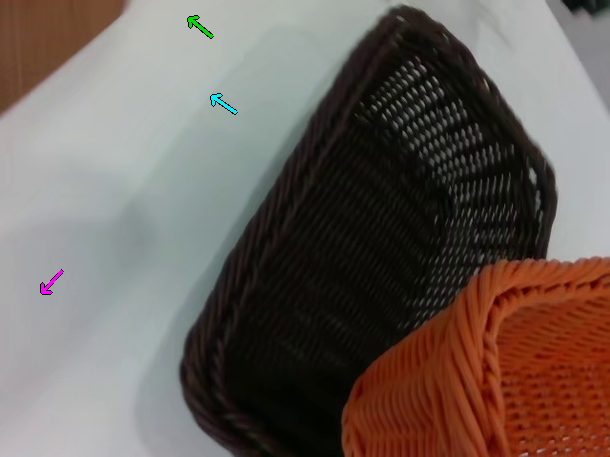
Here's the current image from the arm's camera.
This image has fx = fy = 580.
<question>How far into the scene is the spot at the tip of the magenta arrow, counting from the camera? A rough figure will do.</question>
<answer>12 inches.</answer>
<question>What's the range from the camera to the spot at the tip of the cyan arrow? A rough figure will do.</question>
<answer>15 inches.</answer>
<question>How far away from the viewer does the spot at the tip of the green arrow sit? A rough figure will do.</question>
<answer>15 inches.</answer>
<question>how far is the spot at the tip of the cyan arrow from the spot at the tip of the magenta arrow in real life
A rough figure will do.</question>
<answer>6 inches.</answer>
